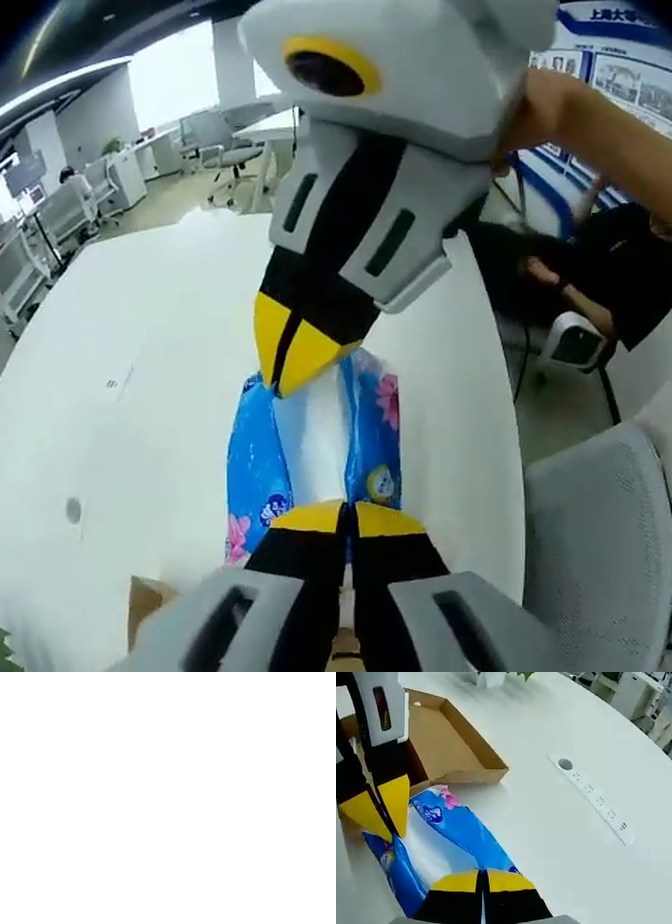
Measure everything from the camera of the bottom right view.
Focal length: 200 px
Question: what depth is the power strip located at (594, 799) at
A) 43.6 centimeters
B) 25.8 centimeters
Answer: A)

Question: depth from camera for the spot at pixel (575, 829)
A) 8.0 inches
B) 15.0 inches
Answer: B)

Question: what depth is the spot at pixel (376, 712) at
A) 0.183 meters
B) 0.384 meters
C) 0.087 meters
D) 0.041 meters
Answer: C)

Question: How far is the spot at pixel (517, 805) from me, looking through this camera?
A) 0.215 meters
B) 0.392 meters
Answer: B)

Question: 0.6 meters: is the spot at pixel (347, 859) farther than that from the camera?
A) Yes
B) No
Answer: B)

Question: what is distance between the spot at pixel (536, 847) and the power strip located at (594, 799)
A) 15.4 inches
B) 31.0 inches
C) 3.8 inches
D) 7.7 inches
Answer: D)

